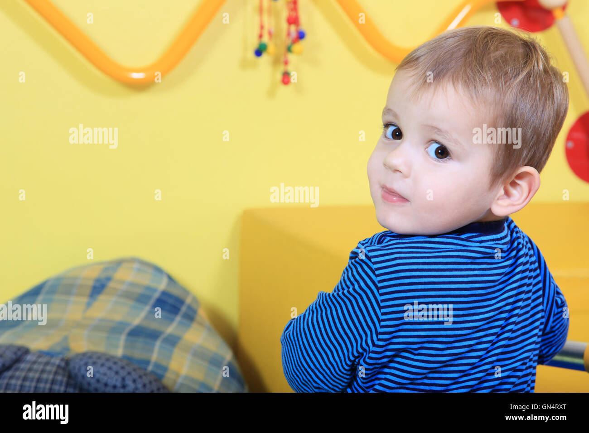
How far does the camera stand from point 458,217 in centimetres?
43

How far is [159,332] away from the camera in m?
0.97

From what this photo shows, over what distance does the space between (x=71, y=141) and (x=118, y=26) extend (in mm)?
238

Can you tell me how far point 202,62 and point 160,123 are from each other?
0.15 metres

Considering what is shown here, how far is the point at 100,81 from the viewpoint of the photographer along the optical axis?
1024 millimetres

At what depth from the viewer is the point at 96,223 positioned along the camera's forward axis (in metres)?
1.08

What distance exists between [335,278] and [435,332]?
0.31 meters

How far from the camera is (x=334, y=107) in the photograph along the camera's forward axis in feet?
3.67

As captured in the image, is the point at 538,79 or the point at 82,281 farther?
the point at 82,281

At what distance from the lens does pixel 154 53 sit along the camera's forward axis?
1.03m

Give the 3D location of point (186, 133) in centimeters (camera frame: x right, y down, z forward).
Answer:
(-22, -17, 108)

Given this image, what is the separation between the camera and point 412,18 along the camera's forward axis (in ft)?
3.65

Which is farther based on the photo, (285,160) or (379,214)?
(285,160)

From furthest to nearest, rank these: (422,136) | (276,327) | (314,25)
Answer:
(314,25), (276,327), (422,136)

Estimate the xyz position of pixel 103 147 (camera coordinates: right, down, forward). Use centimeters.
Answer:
(-38, -14, 105)

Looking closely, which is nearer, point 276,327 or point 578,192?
point 276,327

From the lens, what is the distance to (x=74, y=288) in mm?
1005

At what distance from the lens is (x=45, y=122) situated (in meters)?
1.02

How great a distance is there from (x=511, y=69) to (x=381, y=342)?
0.76ft

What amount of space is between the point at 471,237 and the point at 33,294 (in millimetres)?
887

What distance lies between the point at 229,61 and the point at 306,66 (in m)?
0.16

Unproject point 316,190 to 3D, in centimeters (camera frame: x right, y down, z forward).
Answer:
(5, -6, 114)

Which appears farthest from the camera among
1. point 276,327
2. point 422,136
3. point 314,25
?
point 314,25
